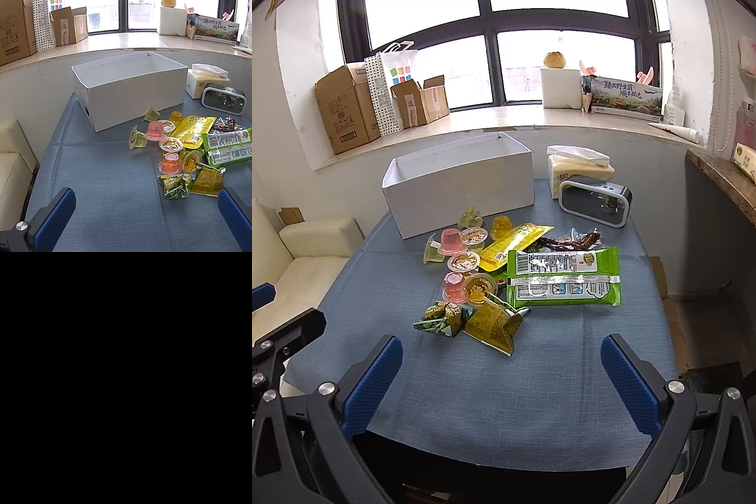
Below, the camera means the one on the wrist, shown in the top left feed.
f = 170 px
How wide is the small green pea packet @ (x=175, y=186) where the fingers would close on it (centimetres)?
About 4.9 centimetres
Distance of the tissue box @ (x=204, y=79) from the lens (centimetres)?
About 50.1 centimetres
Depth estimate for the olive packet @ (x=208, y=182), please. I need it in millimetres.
About 286 millimetres
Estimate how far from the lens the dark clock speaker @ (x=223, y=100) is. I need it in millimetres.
About 472 millimetres
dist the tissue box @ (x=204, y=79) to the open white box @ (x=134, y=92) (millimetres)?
About 245 millimetres
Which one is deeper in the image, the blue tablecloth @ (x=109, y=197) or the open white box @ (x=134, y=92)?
The open white box
